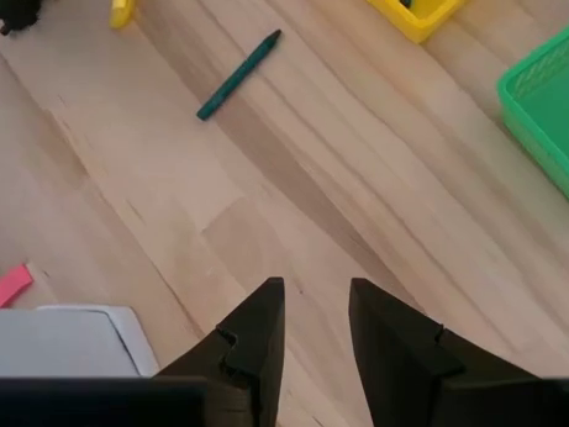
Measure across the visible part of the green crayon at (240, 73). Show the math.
Physical size ≈ 8.8 cm
Endpoints: (200, 117), (281, 30)
Apparent size = sqrt((281 - 200)^2 + (117 - 30)^2) = 119 px
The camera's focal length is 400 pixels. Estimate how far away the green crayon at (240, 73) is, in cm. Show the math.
Distance = focal length * physical size / apparent size = 400 * 8.8 / 119 = 29.6 cm
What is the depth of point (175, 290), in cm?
31.3
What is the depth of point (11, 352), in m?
0.21
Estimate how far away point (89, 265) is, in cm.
33.2
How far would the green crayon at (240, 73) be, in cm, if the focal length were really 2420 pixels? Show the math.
Distance = focal length * physical size / apparent size = 2420 * 8.8 / 119 = 179.0 cm
